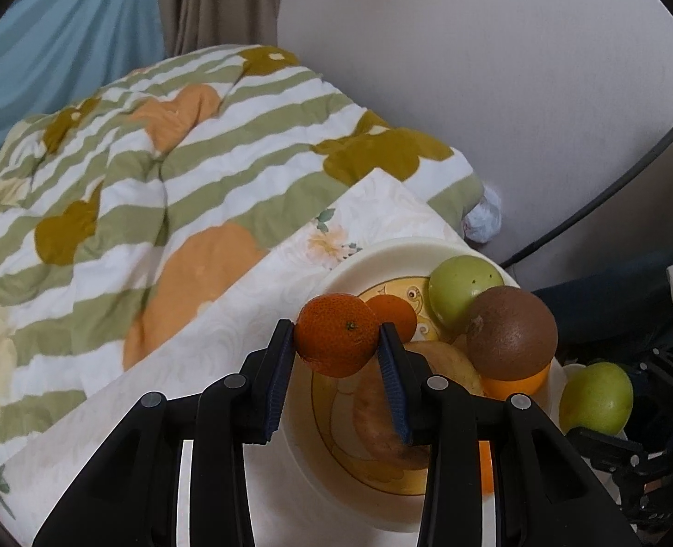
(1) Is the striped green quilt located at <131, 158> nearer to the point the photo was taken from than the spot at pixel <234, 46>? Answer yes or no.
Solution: Yes
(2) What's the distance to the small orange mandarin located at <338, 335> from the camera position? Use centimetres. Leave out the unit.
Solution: 10.4
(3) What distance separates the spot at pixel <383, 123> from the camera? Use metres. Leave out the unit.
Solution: 0.503
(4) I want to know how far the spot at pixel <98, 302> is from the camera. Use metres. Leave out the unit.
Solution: 0.277
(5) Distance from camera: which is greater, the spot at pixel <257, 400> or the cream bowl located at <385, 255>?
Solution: cream bowl located at <385, 255>
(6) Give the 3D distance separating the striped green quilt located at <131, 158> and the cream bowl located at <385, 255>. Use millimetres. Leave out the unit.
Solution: 488
